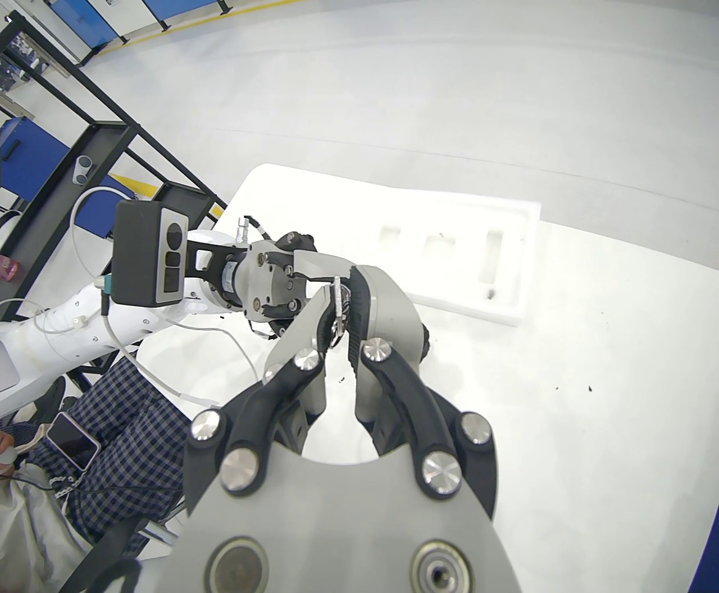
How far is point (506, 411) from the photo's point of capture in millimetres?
376

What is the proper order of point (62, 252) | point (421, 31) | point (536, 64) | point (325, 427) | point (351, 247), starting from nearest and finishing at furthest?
1. point (325, 427)
2. point (351, 247)
3. point (536, 64)
4. point (421, 31)
5. point (62, 252)

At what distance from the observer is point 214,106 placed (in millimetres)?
2061

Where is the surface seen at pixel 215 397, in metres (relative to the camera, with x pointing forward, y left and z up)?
(0.509, 0.264, -0.218)

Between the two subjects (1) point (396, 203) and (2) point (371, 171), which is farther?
(2) point (371, 171)

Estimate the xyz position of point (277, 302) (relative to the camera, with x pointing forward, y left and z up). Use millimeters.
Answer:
(229, 64, -15)

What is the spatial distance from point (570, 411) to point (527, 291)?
6.96 inches

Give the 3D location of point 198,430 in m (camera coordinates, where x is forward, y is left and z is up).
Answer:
(0.066, 0.039, -0.037)

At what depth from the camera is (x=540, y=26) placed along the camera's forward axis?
1.42 m

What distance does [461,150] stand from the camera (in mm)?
1257

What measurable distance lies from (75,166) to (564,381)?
4.668ft

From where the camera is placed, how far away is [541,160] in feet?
3.66

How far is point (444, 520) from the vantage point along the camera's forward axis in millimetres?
50

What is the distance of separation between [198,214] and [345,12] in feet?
7.66

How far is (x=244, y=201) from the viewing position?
0.69 meters

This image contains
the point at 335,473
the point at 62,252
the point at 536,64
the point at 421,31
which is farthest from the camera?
the point at 62,252

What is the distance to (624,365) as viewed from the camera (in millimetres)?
350

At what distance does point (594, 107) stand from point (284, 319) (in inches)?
67.73

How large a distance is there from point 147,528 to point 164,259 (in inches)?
30.00

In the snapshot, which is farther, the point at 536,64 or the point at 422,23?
the point at 422,23

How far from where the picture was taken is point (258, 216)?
2.143 feet

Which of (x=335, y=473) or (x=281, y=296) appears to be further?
(x=281, y=296)

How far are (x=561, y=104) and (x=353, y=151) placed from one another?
1042mm
